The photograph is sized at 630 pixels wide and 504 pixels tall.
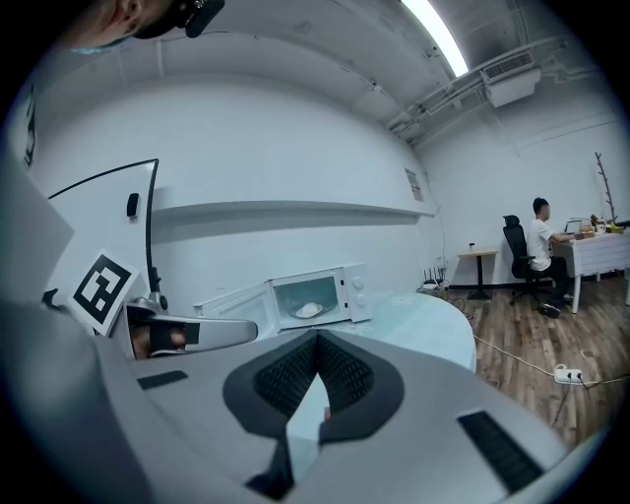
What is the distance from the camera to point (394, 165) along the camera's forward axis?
6.094 feet

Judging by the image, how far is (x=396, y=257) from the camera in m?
1.778

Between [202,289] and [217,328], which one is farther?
[202,289]

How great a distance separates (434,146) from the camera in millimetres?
2112

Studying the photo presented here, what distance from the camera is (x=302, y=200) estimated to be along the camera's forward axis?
101.7 cm

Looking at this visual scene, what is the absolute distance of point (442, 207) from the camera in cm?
231.0

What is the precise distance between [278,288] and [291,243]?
473mm

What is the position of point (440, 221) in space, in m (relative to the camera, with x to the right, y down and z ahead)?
(2.390, -0.630, 2.385)

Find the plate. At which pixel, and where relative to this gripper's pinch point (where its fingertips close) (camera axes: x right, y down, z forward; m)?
[307, 310], offset (-0.039, 0.211, 0.567)

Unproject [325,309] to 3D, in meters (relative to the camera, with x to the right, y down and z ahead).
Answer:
(0.039, 0.272, 0.707)

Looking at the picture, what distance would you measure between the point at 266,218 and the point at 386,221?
1.442 meters

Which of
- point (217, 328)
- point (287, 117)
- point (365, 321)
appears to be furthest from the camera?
point (287, 117)

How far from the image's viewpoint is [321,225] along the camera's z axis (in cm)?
126.4

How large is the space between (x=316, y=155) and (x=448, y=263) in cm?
296.3

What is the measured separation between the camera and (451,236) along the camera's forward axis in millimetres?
2234

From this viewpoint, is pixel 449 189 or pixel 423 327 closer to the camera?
pixel 423 327

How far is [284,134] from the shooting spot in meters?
1.014

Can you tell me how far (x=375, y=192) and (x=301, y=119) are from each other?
1.048 metres
